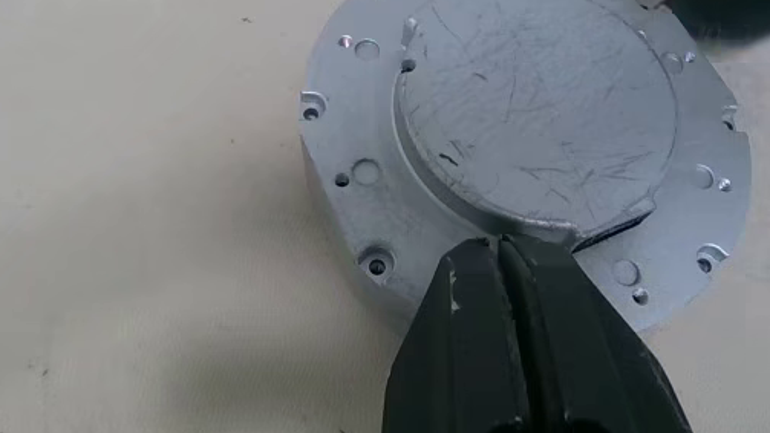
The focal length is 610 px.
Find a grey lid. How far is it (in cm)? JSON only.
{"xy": [527, 110], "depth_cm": 11.2}
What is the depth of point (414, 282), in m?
0.103
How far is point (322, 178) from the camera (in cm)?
10.8
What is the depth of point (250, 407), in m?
0.115
